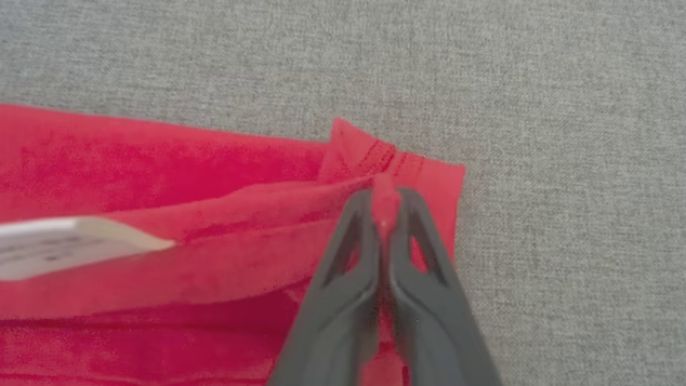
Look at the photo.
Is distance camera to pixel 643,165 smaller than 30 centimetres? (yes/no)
Yes

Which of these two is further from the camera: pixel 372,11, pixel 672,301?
Pixel 372,11

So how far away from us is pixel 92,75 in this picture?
16.7 centimetres

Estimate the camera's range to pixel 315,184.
14.8 centimetres

